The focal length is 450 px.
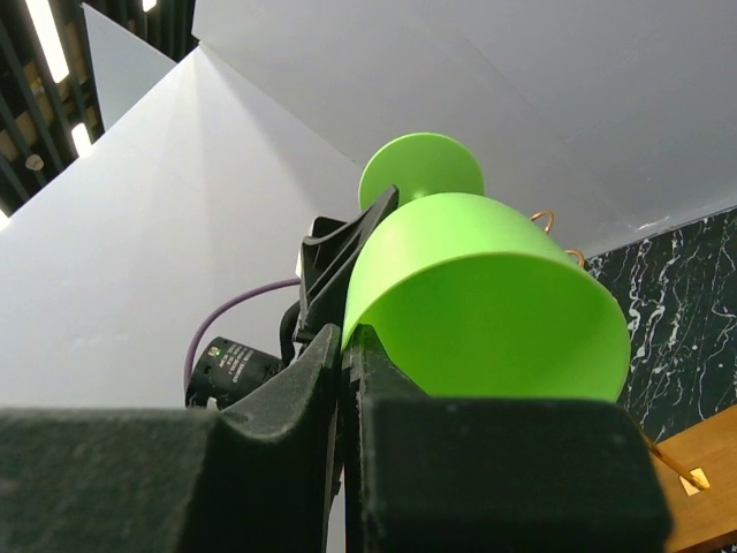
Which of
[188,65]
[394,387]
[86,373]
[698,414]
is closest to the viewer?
[394,387]

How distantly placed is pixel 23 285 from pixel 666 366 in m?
1.036

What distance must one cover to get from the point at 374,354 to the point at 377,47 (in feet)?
2.782

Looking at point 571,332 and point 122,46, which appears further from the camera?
point 122,46

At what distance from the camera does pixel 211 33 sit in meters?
0.999

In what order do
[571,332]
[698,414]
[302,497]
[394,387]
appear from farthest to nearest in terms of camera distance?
[698,414], [571,332], [394,387], [302,497]

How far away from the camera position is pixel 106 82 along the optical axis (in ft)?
3.499

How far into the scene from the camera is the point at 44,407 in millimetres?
755

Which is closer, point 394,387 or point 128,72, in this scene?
point 394,387

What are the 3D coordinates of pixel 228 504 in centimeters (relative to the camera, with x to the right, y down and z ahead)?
(-1.2, 2.0, 3.9)

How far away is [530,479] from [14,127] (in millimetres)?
3234

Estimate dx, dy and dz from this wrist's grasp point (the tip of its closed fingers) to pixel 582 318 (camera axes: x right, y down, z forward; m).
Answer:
(0.081, -0.004, 0.005)

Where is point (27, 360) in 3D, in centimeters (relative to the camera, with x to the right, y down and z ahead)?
(-58.1, 13.4, 76.1)

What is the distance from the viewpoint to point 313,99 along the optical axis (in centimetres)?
100.9

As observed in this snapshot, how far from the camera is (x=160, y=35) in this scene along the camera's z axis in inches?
116.73

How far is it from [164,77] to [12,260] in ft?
1.552

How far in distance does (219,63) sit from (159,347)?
63.9 cm

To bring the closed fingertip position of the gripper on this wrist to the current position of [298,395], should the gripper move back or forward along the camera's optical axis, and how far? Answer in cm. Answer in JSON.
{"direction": "back", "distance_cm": 6.5}

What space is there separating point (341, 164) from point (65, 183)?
56.7 cm

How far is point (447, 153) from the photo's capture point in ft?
0.873

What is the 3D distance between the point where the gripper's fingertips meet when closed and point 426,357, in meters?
0.047

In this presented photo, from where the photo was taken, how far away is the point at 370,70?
87.7 centimetres

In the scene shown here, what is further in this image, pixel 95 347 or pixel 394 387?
pixel 95 347

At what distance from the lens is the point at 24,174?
2.744m

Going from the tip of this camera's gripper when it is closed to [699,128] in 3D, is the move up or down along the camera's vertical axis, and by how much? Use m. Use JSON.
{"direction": "up", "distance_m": 0.243}

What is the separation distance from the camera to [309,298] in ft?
0.834

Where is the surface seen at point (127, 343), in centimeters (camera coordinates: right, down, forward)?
(-44.3, 11.5, 82.3)
